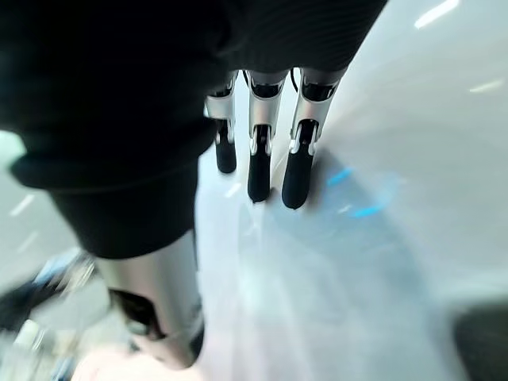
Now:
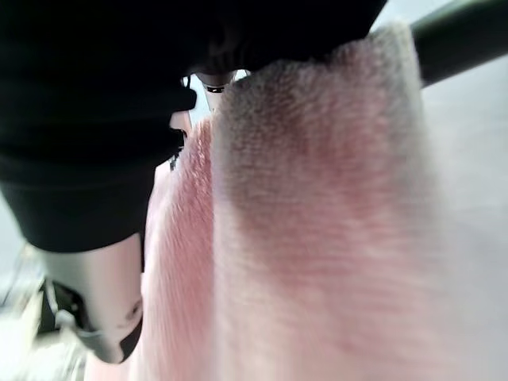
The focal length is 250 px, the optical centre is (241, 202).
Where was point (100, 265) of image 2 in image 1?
moved
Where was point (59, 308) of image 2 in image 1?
on the gripper
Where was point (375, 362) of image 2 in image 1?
out of view
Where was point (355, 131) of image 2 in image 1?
out of view
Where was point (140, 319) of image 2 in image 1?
on the gripper
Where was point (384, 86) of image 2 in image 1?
out of view
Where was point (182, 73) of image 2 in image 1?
on the gripper
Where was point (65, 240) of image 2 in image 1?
on the gripper
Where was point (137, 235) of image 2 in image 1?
on the gripper
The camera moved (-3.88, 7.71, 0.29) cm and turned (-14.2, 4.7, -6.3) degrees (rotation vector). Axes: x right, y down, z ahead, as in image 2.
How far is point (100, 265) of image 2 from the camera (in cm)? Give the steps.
In image 1: it moved, so can't triangulate
Depth by eye ≈ 7.9 cm
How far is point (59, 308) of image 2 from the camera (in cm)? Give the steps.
In image 1: it moves with the camera, so can't triangulate
Depth by eye ≈ 8.6 cm
